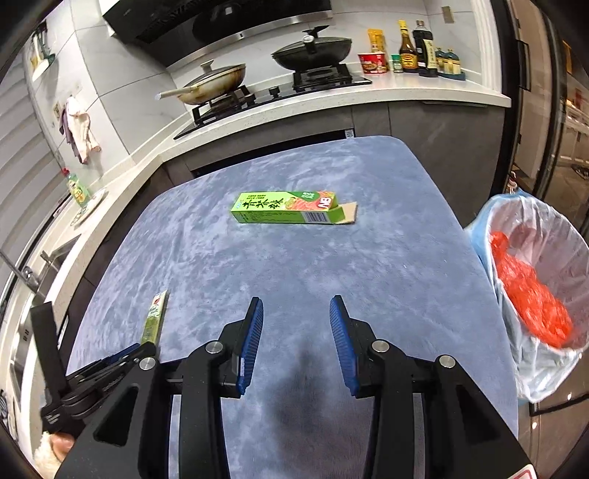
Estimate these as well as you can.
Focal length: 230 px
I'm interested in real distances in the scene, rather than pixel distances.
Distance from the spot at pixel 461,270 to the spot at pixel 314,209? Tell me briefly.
Just about 7.1 inches.

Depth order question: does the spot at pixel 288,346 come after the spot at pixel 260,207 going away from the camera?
no

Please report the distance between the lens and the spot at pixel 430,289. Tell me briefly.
Looks like 7.4 inches.

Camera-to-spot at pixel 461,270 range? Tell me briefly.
7.4 inches.

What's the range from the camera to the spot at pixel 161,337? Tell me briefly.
That's 9.3 inches.

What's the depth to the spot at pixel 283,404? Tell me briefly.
Maybe 6.2 inches.

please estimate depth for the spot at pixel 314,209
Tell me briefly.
10.6 inches, roughly.

